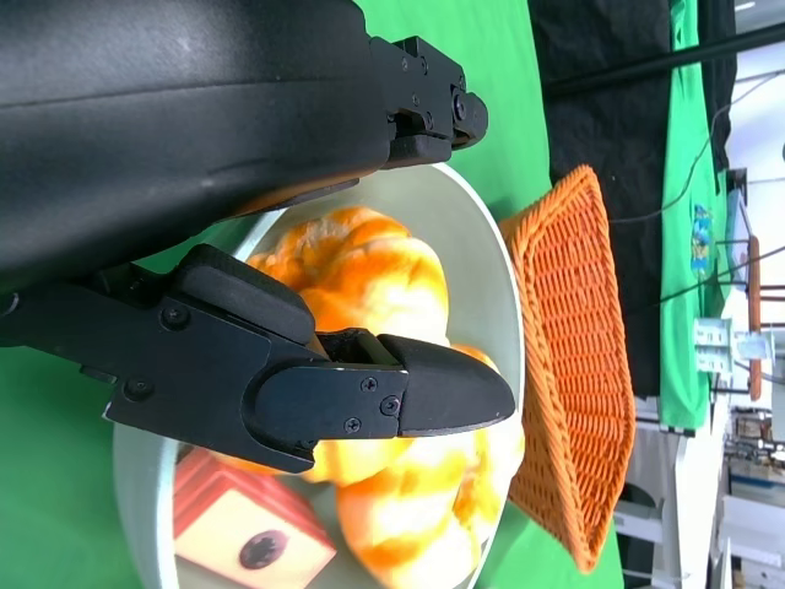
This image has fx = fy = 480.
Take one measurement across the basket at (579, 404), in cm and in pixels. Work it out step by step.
Physical size ~ 29.1 cm
Opposite edges: (563, 179), (575, 563)
Size in the image = sqrt((575 - 563)**2 + (563 - 179)**2) = 384 px
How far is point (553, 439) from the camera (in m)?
0.318
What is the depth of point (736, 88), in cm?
162.4
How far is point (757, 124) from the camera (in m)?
1.663
